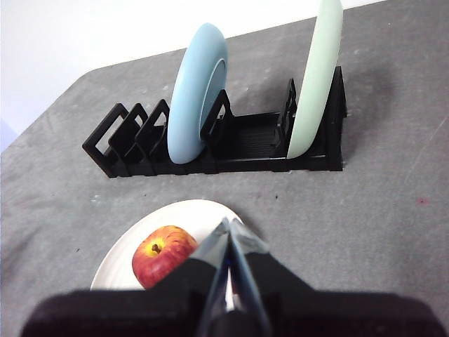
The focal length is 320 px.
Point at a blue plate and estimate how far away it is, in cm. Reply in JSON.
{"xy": [196, 90], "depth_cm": 36.8}
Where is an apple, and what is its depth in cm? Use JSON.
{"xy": [162, 254], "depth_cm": 31.4}
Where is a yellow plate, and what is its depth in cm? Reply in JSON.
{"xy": [124, 250], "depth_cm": 40.7}
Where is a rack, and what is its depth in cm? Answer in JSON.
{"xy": [232, 143], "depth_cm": 50.6}
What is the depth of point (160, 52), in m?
0.93
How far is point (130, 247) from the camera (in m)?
0.41
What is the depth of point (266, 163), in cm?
43.4
